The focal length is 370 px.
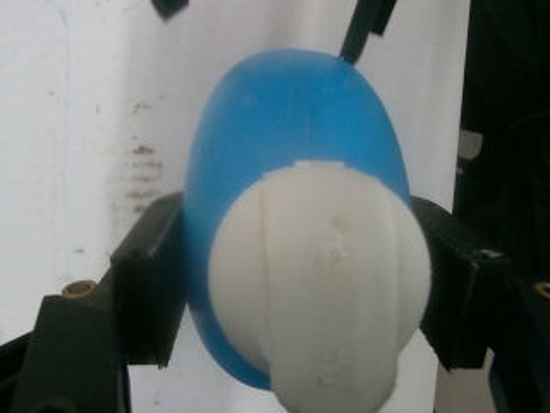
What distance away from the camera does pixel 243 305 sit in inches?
2.40

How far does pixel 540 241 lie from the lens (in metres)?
0.379

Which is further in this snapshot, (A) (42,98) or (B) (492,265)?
(A) (42,98)

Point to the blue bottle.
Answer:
(294, 155)

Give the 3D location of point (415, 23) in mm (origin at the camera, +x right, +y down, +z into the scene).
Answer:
(103, -135, 279)

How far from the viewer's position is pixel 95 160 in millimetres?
283

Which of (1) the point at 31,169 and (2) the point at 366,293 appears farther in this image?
(1) the point at 31,169

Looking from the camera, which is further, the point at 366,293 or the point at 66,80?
the point at 66,80

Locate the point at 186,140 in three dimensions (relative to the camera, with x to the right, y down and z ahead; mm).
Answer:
(-68, -51, 283)

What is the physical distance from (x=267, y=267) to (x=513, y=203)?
41.8 centimetres

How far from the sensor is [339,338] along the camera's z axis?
0.055 meters

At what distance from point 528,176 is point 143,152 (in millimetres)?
377

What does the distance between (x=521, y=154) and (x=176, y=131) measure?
1.156ft

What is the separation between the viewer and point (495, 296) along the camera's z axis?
2.95 inches

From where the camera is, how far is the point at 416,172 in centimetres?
28.7

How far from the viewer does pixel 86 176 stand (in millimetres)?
284

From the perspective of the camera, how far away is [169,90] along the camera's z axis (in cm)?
28.0
